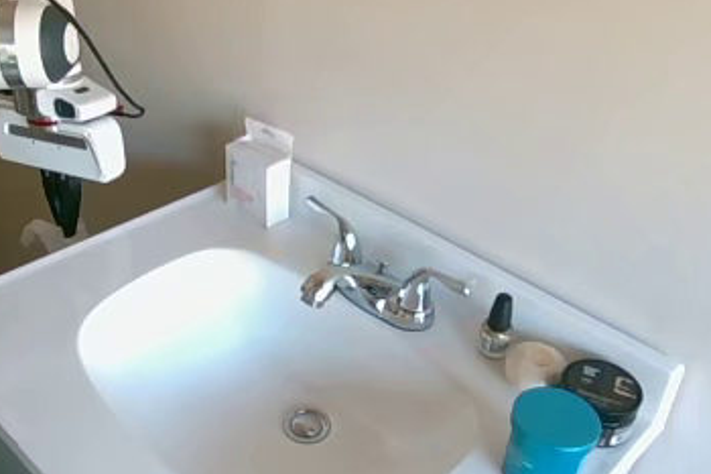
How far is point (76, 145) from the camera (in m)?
0.981
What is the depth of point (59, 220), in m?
1.061
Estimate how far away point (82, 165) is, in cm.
98.5
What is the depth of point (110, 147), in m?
0.967
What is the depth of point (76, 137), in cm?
97.5
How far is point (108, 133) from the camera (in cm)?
96.4
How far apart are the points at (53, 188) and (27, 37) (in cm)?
25.4
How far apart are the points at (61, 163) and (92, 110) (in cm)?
9.8
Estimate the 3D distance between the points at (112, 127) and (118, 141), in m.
0.019
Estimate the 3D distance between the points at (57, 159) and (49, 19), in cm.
21.0
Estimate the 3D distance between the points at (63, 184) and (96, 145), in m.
0.105
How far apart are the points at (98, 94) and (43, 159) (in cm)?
12.1
